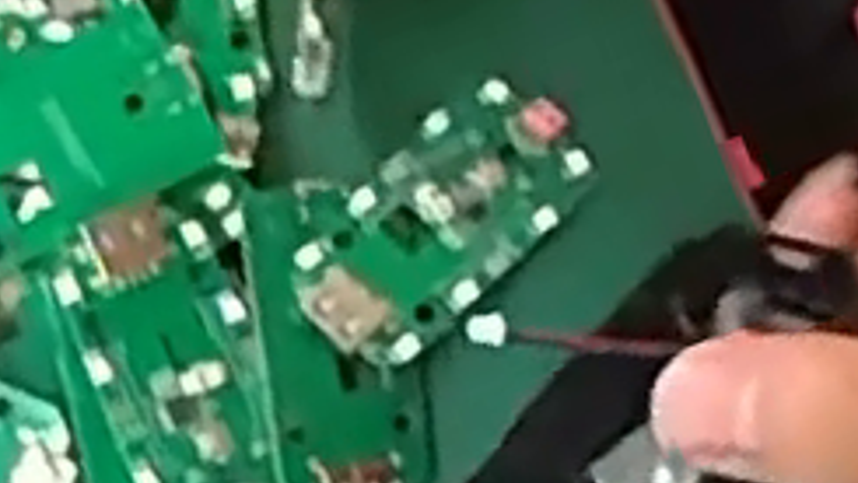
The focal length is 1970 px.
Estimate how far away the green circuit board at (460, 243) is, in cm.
37.5
